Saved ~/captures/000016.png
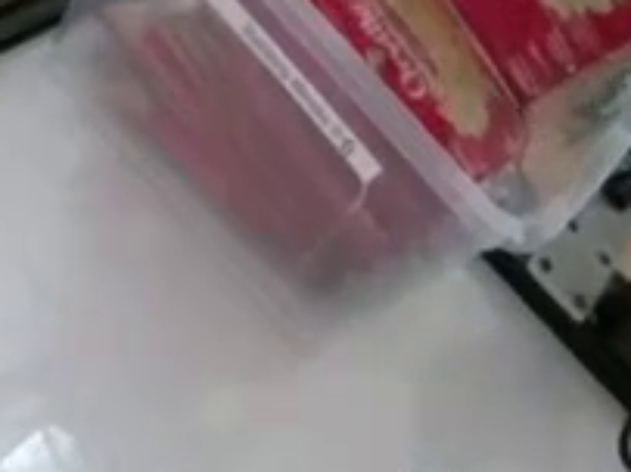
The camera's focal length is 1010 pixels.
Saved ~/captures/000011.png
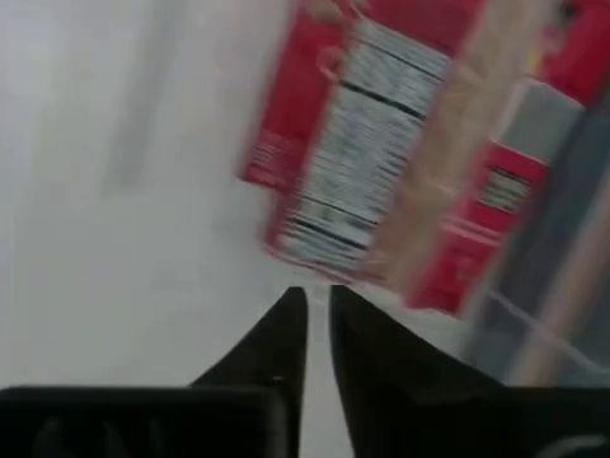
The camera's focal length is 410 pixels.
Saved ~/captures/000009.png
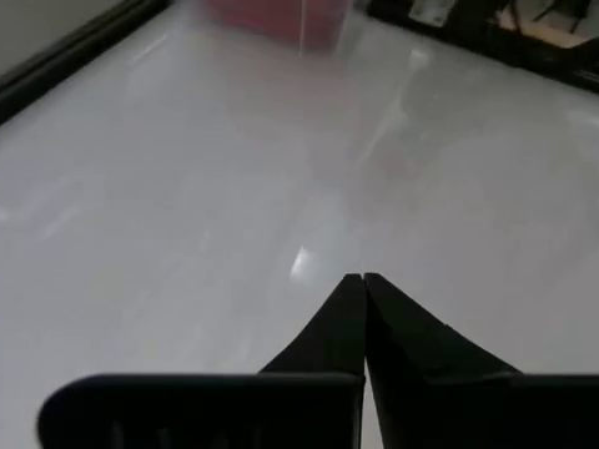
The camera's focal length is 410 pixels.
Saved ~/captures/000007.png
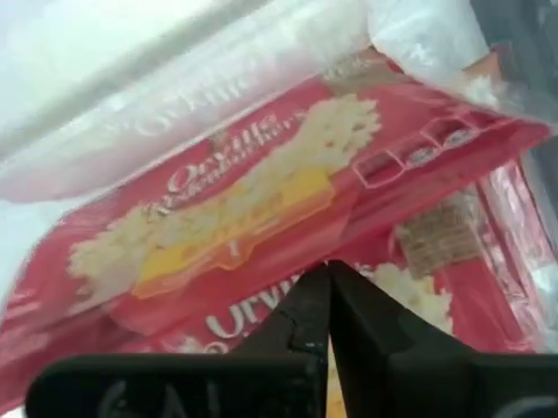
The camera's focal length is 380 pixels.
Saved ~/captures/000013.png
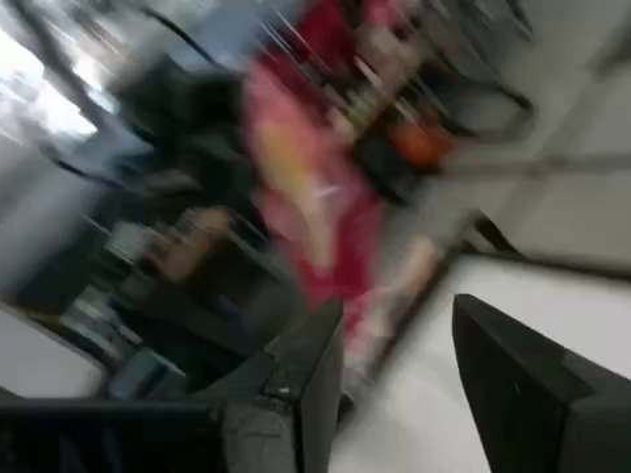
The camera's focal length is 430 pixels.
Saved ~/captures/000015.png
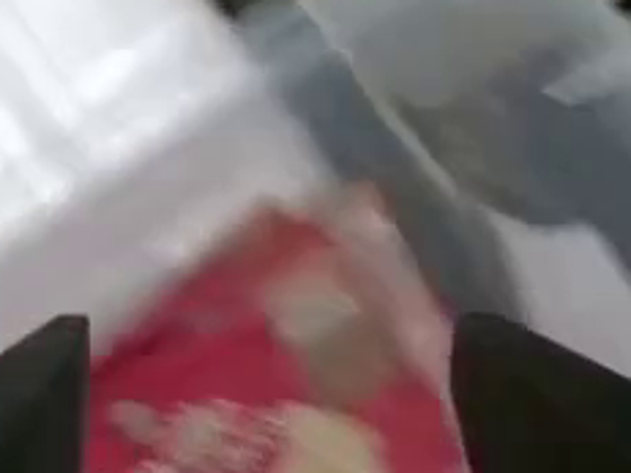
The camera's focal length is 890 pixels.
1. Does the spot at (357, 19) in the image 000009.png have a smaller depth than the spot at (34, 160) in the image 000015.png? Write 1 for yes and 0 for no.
0
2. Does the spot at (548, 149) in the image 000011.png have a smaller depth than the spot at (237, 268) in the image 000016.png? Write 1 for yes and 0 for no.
1
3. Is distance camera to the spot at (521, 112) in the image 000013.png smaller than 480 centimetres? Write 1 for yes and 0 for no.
1
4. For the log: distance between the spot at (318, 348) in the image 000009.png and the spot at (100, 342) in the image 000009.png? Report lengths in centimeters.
~23.5 centimetres
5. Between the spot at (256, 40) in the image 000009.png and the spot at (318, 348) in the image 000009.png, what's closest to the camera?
the spot at (318, 348) in the image 000009.png
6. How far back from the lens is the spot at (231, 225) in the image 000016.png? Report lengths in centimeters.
~53.1 centimetres
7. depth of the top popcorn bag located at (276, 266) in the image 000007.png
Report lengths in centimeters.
~10.5 centimetres
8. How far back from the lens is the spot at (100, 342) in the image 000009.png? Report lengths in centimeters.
~25.8 centimetres
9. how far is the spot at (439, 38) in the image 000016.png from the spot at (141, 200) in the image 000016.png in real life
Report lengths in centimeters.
~16.5 centimetres
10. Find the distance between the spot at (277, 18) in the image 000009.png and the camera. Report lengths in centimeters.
~45.7 centimetres
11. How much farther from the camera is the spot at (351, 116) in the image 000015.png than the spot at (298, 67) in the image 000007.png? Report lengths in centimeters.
16.6 centimetres
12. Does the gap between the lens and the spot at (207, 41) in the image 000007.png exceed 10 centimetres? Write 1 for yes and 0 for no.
1
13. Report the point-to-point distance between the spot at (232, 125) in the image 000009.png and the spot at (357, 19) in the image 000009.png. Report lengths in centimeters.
~28.0 centimetres
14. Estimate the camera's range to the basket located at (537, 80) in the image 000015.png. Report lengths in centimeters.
~21.1 centimetres
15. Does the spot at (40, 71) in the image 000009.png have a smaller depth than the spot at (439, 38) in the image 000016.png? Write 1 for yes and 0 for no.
1
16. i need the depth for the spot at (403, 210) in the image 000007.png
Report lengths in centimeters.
~10.3 centimetres
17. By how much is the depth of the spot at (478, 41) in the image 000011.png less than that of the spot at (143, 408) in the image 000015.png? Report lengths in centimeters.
10.0 centimetres
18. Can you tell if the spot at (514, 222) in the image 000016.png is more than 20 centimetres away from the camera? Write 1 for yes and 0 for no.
1
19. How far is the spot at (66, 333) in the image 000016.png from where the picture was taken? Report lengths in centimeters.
~44.3 centimetres
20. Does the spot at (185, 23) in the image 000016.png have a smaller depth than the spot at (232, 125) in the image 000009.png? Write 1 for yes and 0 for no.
0
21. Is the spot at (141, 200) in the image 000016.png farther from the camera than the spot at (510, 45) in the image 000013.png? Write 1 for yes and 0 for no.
0
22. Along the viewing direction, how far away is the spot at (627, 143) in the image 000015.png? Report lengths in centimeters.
~20.8 centimetres
